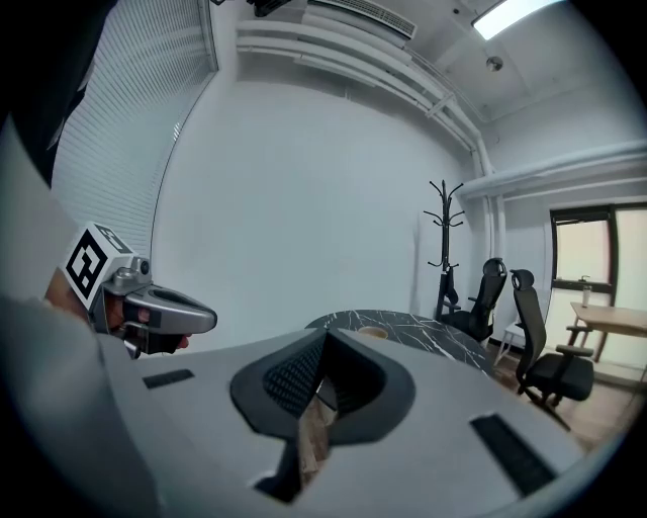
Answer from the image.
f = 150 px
Operator: Let me know the depth of the surface at [287, 306]. A rough figure will do.
Robot: 1034 millimeters
Operator: The surface at [233, 290] and the surface at [313, 197]: which is further from the camera?
Robot: The surface at [313, 197]
Operator: Measure how far the surface at [242, 313] and the surface at [287, 306] are from each other. A rough figure will do.
Robot: 327 millimeters
Operator: Depth to the surface at [227, 332], please. A rough figure will do.
Robot: 905 millimeters
Operator: Farther one, the surface at [242, 313] or the surface at [368, 222]?
Robot: The surface at [368, 222]
